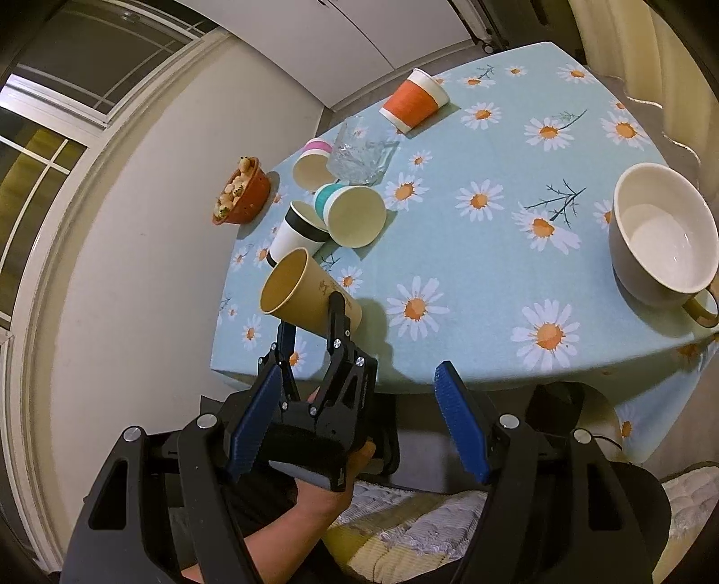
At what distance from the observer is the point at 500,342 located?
0.208m

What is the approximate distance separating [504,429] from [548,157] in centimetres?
28.7

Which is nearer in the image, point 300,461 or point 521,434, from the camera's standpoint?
point 521,434

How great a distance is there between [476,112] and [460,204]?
0.542 feet

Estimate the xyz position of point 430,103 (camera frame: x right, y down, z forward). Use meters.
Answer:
(0.104, -0.273, 0.305)

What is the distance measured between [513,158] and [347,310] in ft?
0.815

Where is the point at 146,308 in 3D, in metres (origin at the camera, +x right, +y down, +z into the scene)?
(-0.607, 0.028, 0.632)

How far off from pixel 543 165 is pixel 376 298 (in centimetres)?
24.2

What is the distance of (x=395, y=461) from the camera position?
62.8 centimetres

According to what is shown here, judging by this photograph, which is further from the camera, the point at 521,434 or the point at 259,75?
the point at 259,75

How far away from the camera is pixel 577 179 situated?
0.615 feet

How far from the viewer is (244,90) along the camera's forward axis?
0.989 metres

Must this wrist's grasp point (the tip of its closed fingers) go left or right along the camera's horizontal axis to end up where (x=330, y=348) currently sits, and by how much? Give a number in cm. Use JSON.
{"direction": "left", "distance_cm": 2.2}

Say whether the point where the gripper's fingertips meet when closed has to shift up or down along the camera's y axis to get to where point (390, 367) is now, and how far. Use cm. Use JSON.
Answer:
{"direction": "down", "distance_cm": 3.2}

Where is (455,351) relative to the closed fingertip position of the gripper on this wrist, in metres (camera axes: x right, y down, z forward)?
(0.087, 0.011, 0.102)

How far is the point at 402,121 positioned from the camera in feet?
1.077

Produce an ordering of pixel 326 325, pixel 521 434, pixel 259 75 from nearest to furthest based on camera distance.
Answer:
pixel 521 434, pixel 326 325, pixel 259 75

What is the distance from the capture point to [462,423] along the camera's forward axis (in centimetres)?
8.4

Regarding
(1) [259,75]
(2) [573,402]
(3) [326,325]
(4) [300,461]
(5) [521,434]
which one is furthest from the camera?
(1) [259,75]

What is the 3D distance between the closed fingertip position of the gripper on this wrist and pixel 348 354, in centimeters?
9.2

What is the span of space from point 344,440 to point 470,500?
328 mm

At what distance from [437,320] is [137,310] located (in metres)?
0.786

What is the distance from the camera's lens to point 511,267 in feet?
0.719

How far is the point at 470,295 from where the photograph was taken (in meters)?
0.238

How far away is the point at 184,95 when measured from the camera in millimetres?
733

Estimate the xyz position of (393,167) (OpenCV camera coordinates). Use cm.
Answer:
(5.3, -18.5, 35.6)

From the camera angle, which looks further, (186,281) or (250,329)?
(186,281)
